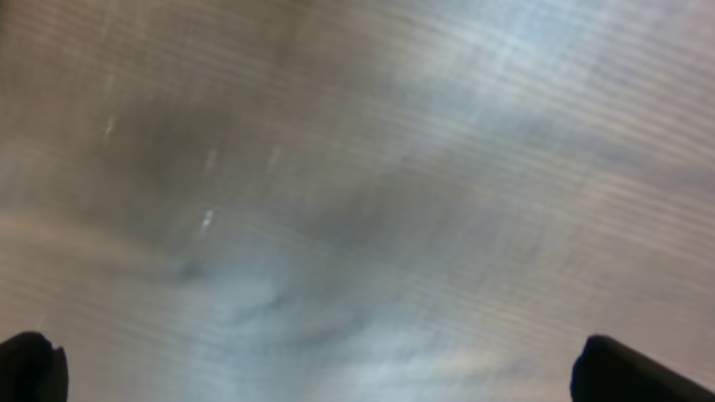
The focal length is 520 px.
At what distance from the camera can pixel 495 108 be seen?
181 millimetres

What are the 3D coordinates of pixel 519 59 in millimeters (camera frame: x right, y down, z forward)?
(54, -48, 177)

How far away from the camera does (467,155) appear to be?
0.186 meters

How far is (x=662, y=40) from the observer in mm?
175

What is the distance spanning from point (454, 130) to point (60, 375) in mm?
140

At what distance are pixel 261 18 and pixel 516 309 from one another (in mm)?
142

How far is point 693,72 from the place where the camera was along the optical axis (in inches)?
7.01

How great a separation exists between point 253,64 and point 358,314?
0.102m

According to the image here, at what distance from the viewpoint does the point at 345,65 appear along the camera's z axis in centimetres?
17.7

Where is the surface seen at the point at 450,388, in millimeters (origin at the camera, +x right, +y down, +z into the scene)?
(36, 74, 212)

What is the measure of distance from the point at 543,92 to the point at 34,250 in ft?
0.667

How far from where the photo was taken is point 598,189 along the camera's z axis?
189 mm

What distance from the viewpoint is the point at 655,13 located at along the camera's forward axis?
0.173 metres

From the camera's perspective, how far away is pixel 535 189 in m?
0.189

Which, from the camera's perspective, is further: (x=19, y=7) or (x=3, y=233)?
(x=3, y=233)

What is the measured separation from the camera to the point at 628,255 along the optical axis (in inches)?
7.71

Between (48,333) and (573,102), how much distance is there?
0.736 feet

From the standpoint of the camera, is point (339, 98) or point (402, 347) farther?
point (402, 347)

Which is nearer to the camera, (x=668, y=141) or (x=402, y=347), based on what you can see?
(x=668, y=141)

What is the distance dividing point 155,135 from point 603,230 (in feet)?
0.544

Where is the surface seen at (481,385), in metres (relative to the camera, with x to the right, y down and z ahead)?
(0.048, 0.072, 0.211)
